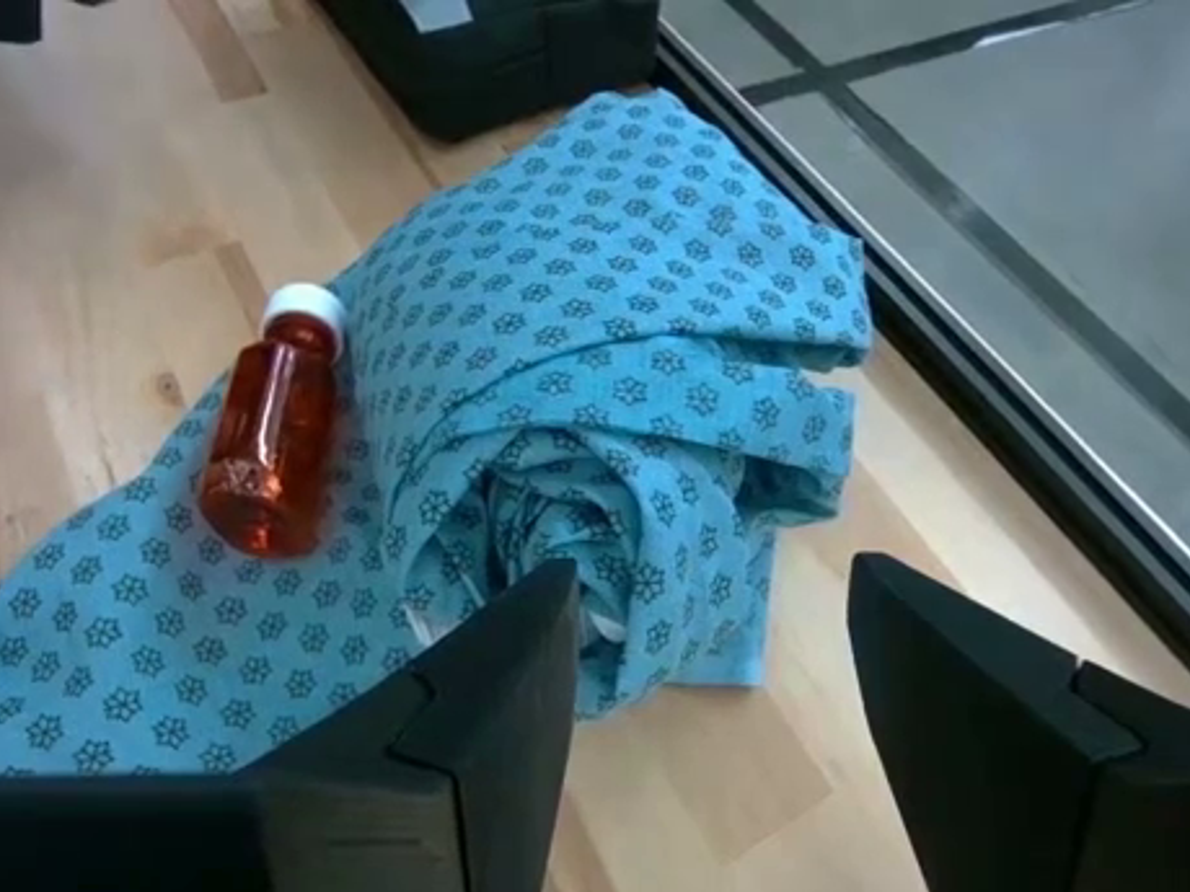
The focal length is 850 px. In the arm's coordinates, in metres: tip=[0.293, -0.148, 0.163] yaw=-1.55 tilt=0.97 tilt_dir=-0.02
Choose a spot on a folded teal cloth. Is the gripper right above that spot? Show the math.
Folded teal cloth: at (583, 440)
Where the gripper would land: (651, 855)
Error right in the picture ≈ -0.023 m
Error up in the picture ≈ 0.079 m
Picture right, in the arm's axes = (cos(yaw), sin(yaw)) = (cos(-1.55), sin(-1.55)) = (0.021, -1.000)
Picture up, in the arm's axes = (-sin(yaw), cos(yaw)) = (1.000, 0.021)
Move = error right × picture right + error up × picture up = -0.023 × (0.021, -1.000) + 0.079 × (1.000, 0.021) = (0.079, 0.025) m
Goal = tip + move = (0.293, -0.148) + (0.079, 0.025) = (0.372, -0.123) m
Distance to move = √(0.079² + 0.025²) = 0.083 m
Lined up (within 0.02 m)? 0.083 ≥ 0.02, so no
